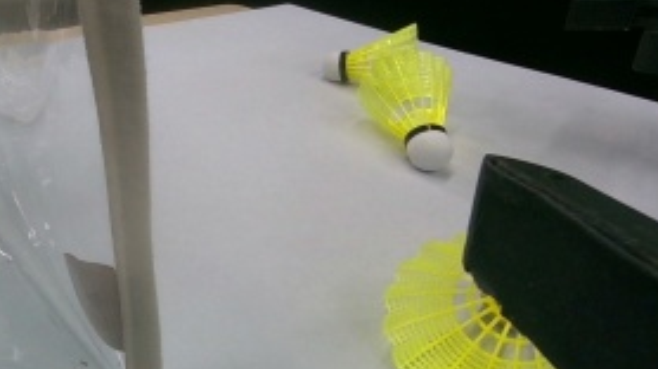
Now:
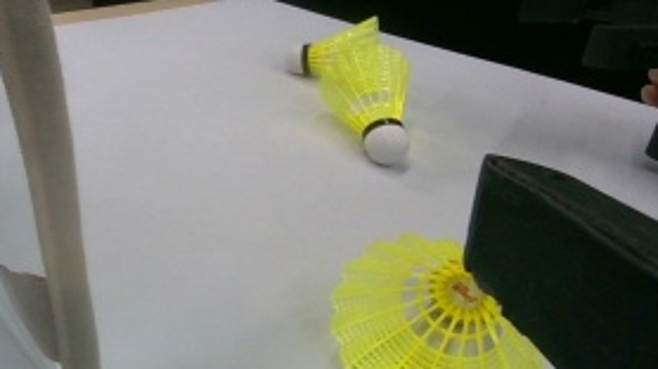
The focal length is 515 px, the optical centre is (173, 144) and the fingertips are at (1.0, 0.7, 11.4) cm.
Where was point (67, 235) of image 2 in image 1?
[138, 224]
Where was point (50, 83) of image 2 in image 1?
[135, 75]
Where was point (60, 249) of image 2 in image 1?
[130, 238]
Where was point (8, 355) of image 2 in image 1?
[66, 345]
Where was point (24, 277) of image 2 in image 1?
[94, 267]
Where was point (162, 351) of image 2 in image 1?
[215, 346]
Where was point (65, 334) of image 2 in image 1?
[129, 323]
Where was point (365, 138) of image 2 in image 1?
[407, 144]
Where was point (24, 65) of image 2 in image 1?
[112, 57]
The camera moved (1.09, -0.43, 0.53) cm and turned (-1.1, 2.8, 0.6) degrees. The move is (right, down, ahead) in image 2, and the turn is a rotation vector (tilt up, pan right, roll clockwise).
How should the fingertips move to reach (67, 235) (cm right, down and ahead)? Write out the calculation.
Match in image 1: (138, 224)
Lens distortion: small
Corrected for the turn = (138, 224) rotated by (1.1, -2.8, -0.6) degrees = (114, 215)
Parallax in x = 114 - 67 = 47 px
Pixels from centre = 114 - 173 = -59 px
Depth = (focal length * move right - pixels from centre * move ahead) / parallax = (515 * 1.09 - (-59) * 0.53) / 47 = (561.35 - (-31.27)) / 47 = 592.62 / 47 = 12.6 cm
Right of the camera = (x - centre x) * depth / focal length = (67 - 173) * 12.6 / 515 = -2.6 cm
Down from the camera = (y - centre y) * depth / focal length = (235 - 144) * 12.6 / 515 = 2.2 cm
Offset = (right, down, depth) - fingertips = (-2.6, 2.2, 12.6) - (1.0, 0.7, 11.4) = (-3.6, 1.5, 1.2) cm
Between the fingers? maybe
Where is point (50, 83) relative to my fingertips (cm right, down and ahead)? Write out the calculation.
Match in image 1: (135, 75)
Lens distortion: small
Corrected for the turn = (135, 75) rotated by (1.1, -2.8, -0.6) degrees = (109, 65)
Parallax in x = 109 - 50 = 59 px
Pixels from centre = 109 - 173 = -64 px
Depth = (focal length * move right - pixels from centre * move ahead) / parallax = (515 * 1.09 - (-64) * 0.53) / 59 = (561.35 - (-33.92)) / 59 = 595.27 / 59 = 10.1 cm
Right of the camera = (x - centre x) * depth / focal length = (50 - 173) * 10.1 / 515 = -2.4 cm
Down from the camera = (y - centre y) * depth / focal length = (83 - 144) * 10.1 / 515 = -1.2 cm
Offset = (right, down, depth) - fingertips = (-2.4, -1.2, 10.1) - (1.0, 0.7, 11.4) = (-3.4, -1.9, -1.3) cm
Between the fingers? no
